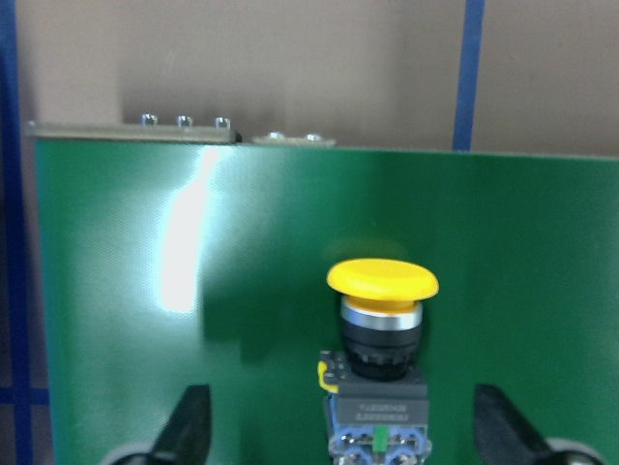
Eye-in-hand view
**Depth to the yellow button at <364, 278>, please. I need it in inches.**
~6.6 inches

